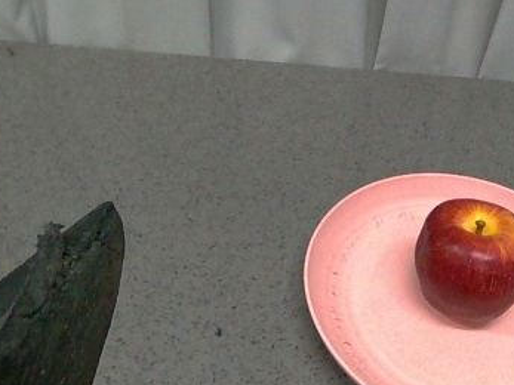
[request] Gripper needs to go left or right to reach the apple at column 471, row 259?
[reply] right
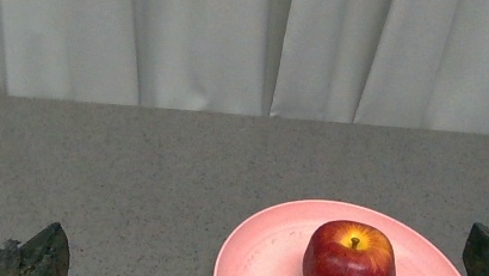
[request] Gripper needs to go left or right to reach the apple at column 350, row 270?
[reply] right
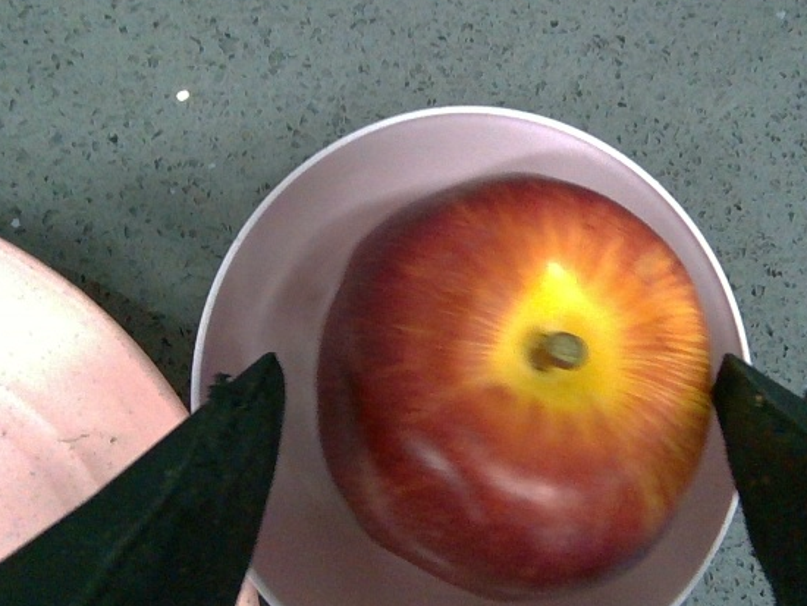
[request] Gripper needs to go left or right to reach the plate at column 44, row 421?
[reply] left
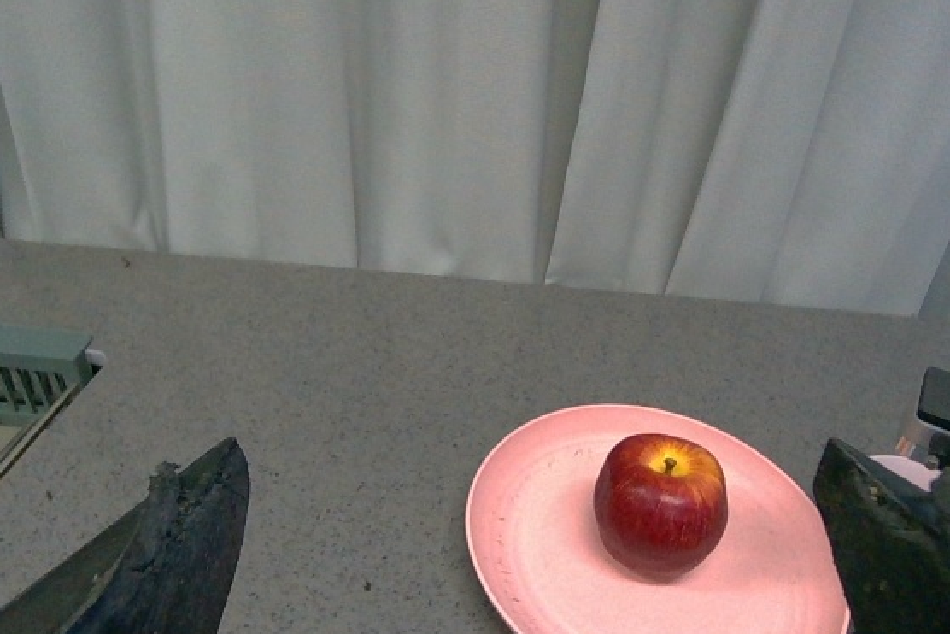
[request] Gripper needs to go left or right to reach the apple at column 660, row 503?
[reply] right
